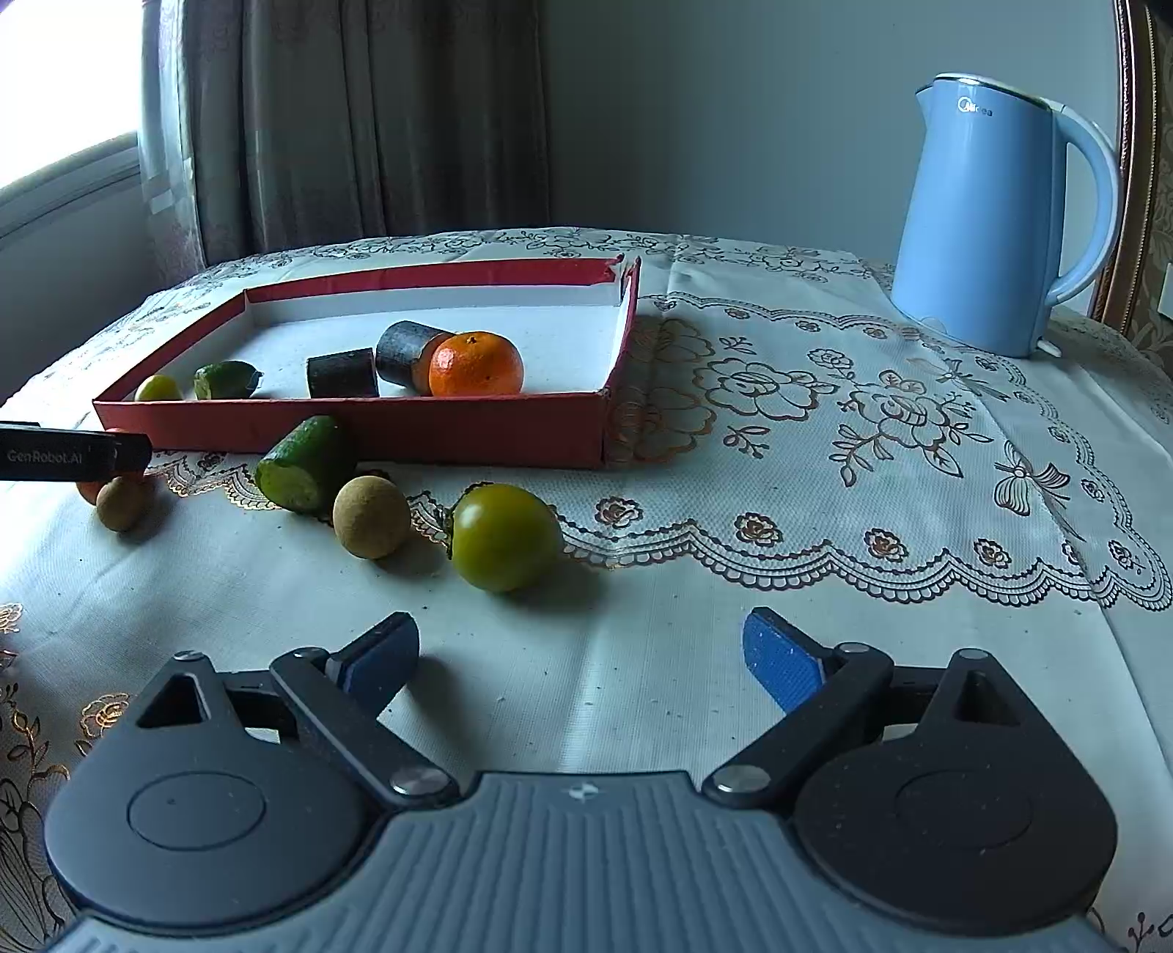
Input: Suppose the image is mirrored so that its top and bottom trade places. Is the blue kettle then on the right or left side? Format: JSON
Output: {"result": "right"}
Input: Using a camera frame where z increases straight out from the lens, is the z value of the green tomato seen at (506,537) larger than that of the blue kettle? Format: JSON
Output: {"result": "no"}
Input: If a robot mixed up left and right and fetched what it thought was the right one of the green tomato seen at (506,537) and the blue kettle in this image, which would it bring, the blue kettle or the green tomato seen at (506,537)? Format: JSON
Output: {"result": "the green tomato"}
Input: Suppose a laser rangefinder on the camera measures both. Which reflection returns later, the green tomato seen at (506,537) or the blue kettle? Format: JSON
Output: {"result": "the blue kettle"}
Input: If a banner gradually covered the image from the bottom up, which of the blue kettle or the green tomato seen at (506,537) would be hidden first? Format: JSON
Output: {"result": "the green tomato"}
